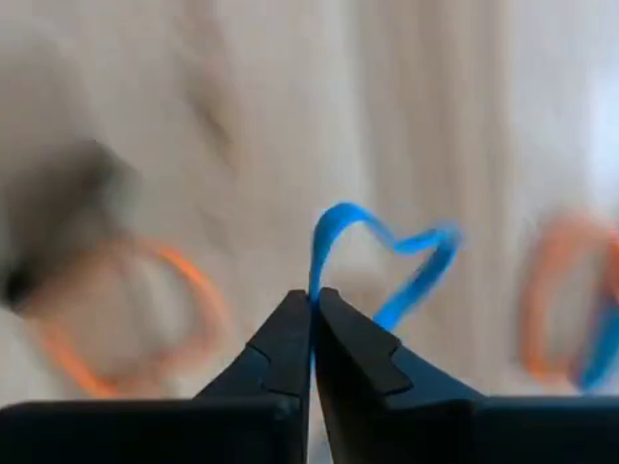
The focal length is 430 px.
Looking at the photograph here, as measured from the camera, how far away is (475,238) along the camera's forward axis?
173 mm

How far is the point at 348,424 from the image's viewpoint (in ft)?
0.239

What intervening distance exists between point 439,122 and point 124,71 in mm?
109

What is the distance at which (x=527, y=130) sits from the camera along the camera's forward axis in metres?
0.165

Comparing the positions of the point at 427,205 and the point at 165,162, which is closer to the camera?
the point at 165,162

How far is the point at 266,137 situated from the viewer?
147 millimetres

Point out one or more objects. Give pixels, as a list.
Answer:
- rubber band (380,267)

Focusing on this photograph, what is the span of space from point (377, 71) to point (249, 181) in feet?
0.188

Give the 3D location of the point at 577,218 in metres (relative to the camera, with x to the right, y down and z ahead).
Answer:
(0.105, -0.005, 0.179)

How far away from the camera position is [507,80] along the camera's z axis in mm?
159

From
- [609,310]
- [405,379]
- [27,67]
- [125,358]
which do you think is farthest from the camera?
[609,310]

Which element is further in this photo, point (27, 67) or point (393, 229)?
point (393, 229)

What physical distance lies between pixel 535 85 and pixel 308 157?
0.086 meters

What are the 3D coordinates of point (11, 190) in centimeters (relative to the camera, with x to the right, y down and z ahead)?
(-9.9, -1.4, 13.5)

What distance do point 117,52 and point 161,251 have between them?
0.067 metres

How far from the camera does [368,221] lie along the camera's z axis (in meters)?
0.163

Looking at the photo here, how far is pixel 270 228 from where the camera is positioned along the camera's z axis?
15.6 cm

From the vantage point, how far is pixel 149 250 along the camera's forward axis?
5.86 inches
